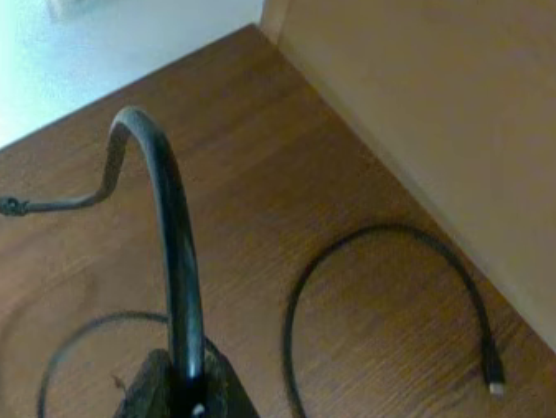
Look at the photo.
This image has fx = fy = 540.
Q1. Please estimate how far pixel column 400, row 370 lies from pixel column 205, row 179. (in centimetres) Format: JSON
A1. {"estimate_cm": 24.1}

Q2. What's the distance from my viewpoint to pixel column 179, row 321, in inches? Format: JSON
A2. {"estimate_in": 3.3}

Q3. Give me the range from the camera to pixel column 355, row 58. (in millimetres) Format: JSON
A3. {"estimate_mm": 530}

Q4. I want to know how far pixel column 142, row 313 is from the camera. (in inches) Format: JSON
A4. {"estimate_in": 17.7}

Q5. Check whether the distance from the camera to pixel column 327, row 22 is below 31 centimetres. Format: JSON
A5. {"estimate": false}

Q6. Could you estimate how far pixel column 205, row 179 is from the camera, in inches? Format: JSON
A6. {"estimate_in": 20.3}

